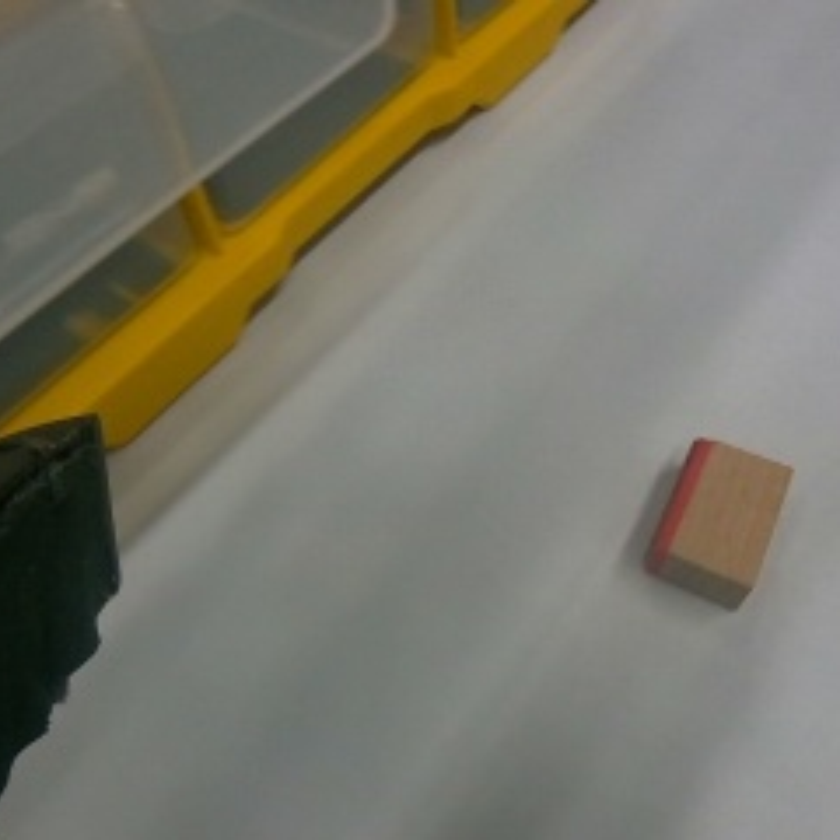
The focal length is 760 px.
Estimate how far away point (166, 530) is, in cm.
20.6
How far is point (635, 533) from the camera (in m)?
0.195
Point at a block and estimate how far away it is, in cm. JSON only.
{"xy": [719, 519], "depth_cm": 18.0}
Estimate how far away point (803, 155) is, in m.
0.270
